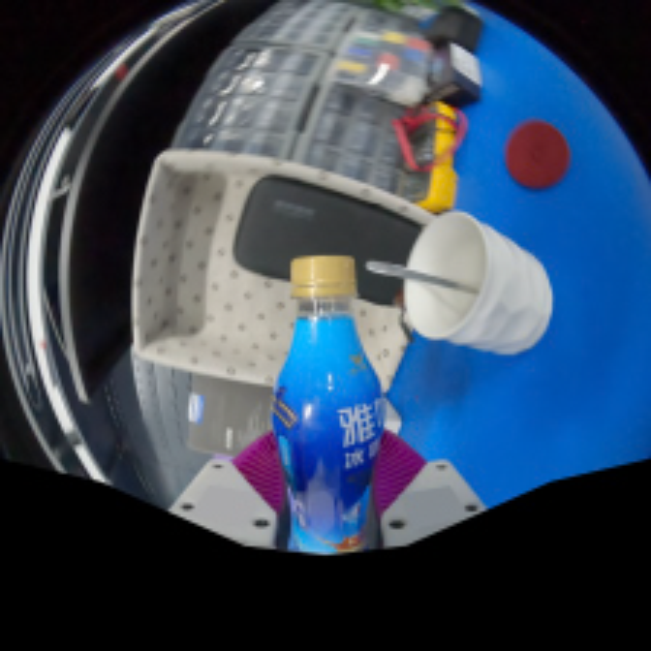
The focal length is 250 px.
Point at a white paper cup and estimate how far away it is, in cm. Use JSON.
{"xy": [512, 309], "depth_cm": 11.6}
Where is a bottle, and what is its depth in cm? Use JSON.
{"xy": [329, 402], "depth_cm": 9.2}
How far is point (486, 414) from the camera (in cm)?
18.1
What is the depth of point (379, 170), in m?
0.323
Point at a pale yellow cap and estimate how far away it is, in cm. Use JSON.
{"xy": [321, 277], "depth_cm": 9.8}
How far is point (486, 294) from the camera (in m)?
0.109
